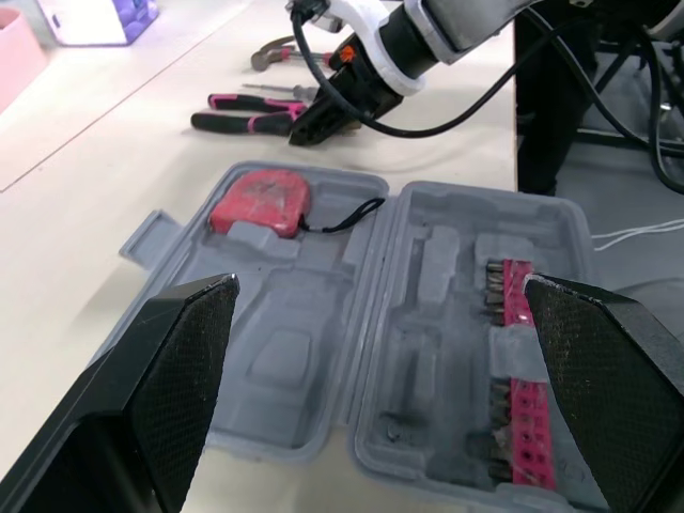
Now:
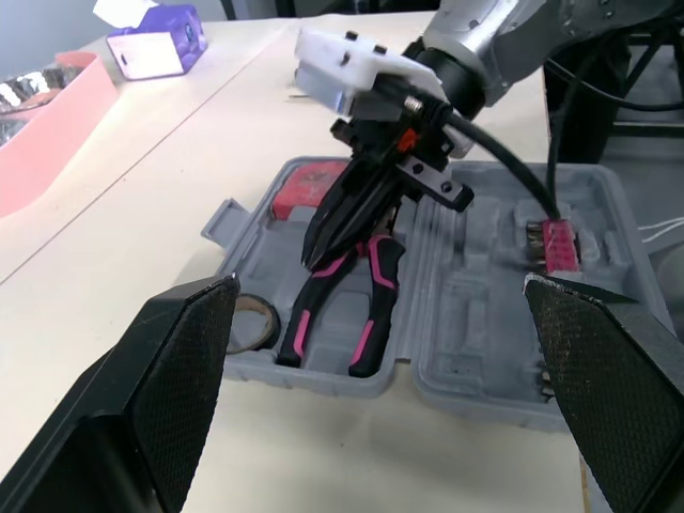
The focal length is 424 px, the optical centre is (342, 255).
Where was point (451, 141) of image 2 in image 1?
moved
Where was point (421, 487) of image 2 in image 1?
out of view
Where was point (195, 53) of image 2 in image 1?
[142, 22]
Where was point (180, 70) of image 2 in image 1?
[123, 39]
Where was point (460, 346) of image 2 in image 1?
[404, 408]
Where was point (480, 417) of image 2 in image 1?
[420, 499]
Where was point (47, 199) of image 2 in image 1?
out of view
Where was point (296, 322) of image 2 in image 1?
hidden
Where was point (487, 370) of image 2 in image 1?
[433, 439]
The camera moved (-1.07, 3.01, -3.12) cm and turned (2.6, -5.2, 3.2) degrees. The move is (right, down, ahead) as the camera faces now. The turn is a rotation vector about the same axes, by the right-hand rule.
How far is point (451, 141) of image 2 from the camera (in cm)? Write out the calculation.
Match in image 1: it moved, so can't triangulate
Estimated depth ≈ 22.6 cm
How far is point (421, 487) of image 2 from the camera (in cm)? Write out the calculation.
Match in image 1: out of view, so can't triangulate
Estimated depth ≈ 18.0 cm
